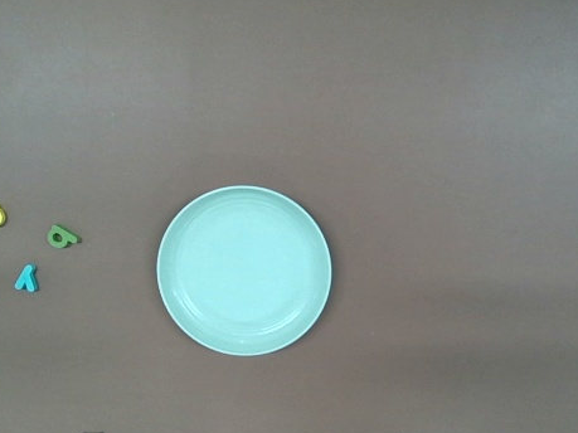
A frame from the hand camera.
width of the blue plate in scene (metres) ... 0.197
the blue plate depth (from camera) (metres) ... 0.572
